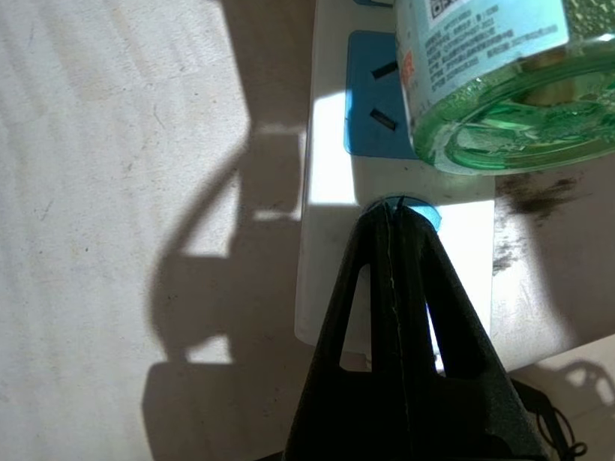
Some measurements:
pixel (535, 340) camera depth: 16.2 cm.
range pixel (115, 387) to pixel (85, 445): 2.1 cm.
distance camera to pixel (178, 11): 16.7 cm.
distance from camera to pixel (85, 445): 16.3 cm.
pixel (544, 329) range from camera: 16.2 cm.
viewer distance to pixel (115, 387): 16.3 cm.
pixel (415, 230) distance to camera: 11.5 cm.
